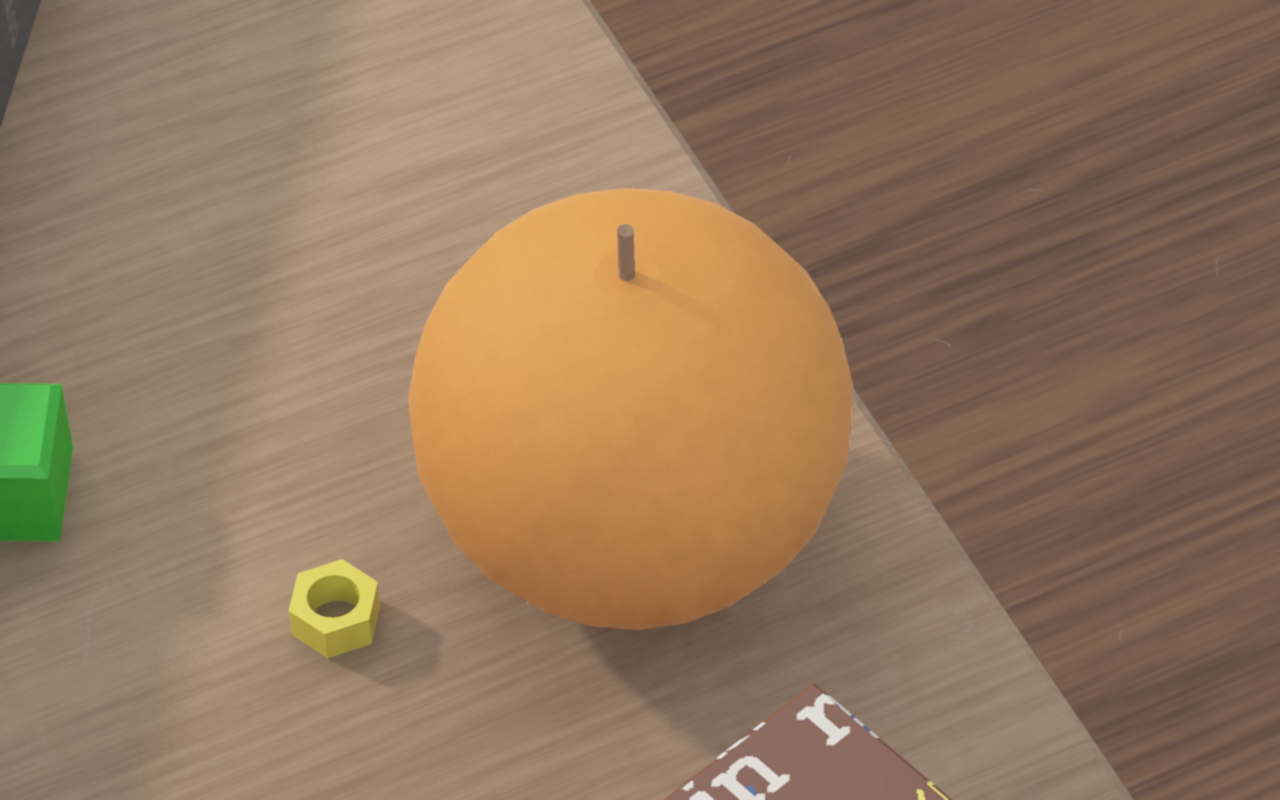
> Please report the distance between the lens and the nut at (330,589). Measure in mm.
733
> Could you tell me the width of the nut at (330,589) (mm)?
14
